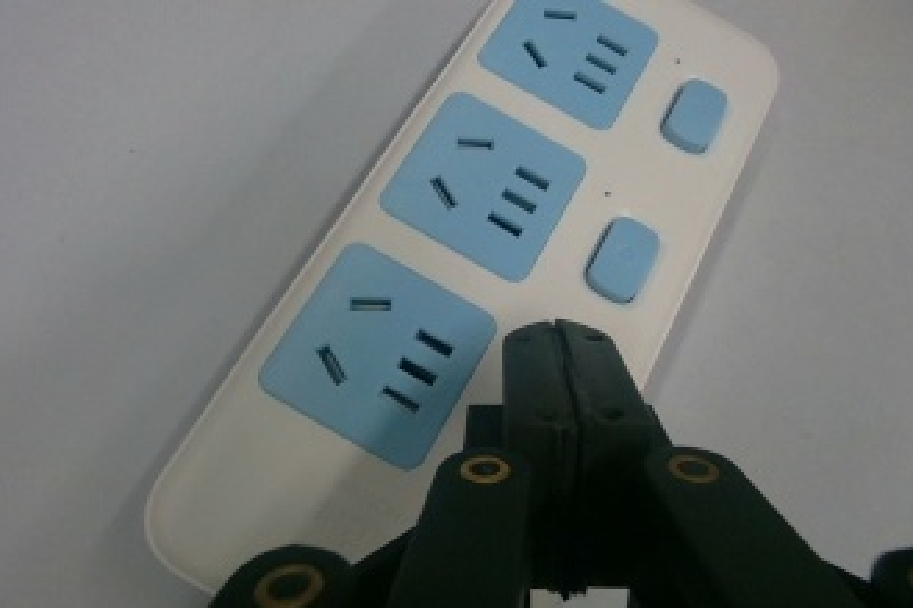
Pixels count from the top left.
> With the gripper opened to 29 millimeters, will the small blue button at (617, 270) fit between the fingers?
Yes.
